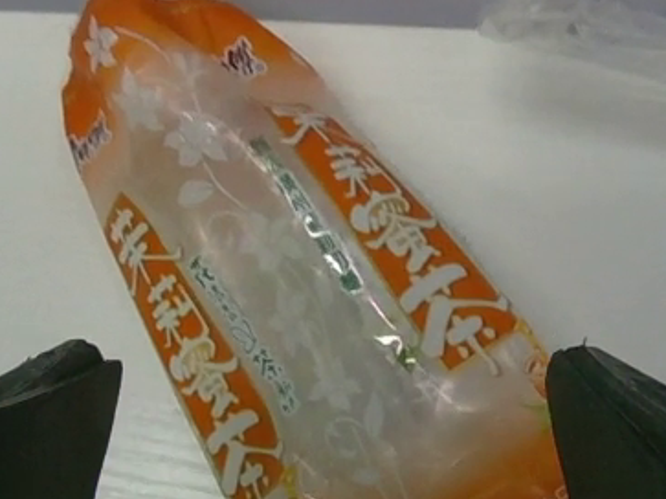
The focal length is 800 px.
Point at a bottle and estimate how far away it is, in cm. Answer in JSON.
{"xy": [353, 356], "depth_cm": 17.2}
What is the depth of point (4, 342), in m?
0.231
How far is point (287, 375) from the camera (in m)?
0.181
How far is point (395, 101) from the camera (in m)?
0.237
